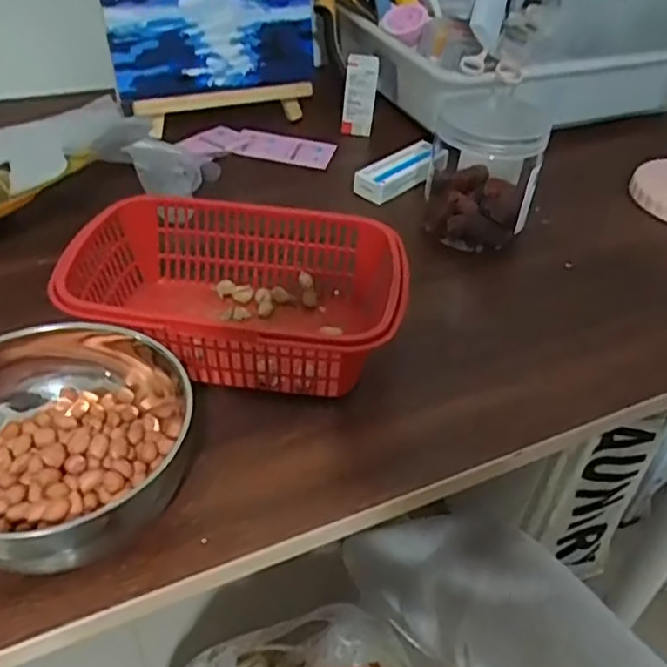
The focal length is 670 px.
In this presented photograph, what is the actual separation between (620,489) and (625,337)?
0.488 m

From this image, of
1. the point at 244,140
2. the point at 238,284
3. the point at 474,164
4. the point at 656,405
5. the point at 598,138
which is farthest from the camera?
the point at 598,138

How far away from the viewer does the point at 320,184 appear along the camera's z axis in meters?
0.617

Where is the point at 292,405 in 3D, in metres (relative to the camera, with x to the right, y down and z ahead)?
(-0.025, 0.044, 0.410)

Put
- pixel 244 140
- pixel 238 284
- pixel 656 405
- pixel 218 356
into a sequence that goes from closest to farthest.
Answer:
pixel 218 356, pixel 656 405, pixel 238 284, pixel 244 140

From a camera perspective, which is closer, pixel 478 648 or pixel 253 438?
pixel 253 438

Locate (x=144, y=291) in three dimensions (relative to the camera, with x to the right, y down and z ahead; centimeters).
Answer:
(-13.3, -3.0, 46.7)

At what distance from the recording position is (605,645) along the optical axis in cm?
54.2

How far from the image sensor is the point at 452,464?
1.230 feet

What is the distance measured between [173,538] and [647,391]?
0.305 m

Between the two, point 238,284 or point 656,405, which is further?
point 238,284

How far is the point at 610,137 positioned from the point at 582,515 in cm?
50.0

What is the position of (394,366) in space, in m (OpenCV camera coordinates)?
(0.039, 0.021, 0.433)

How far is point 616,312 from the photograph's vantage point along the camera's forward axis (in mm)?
510

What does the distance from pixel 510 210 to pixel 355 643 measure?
0.461 metres

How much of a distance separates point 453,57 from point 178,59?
25.6cm

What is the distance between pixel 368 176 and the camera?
0.580 m

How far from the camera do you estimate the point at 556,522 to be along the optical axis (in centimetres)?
92.2

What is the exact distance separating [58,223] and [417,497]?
1.174 ft

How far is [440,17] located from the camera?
25.28 inches

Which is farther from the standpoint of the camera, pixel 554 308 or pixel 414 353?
pixel 554 308

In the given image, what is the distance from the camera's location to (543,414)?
40.5 cm

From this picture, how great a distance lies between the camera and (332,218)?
1.470 ft
